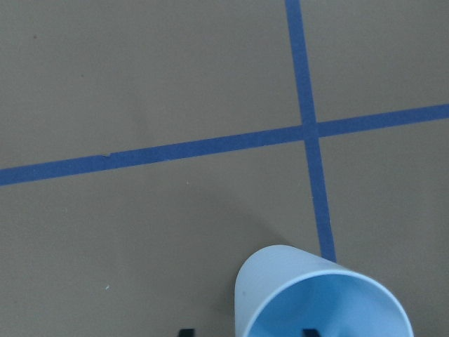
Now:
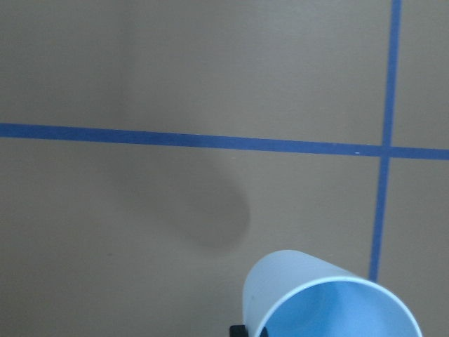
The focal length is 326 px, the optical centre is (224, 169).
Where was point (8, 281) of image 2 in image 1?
out of view
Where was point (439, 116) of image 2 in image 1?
out of view
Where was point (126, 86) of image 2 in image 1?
out of view
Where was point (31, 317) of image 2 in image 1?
out of view
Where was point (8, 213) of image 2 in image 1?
[447, 196]
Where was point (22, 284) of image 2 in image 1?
out of view
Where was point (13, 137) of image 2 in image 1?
[442, 119]
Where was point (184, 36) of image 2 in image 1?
out of view
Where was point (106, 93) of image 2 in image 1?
out of view
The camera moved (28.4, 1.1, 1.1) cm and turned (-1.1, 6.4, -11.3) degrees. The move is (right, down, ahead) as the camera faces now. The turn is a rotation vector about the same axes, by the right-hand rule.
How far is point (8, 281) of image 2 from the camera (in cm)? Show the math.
In image 1: out of view, so can't triangulate
Estimated depth ≈ 24.1 cm
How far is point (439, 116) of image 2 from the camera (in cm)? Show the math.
In image 1: out of view, so can't triangulate
Estimated depth ≈ 30.3 cm
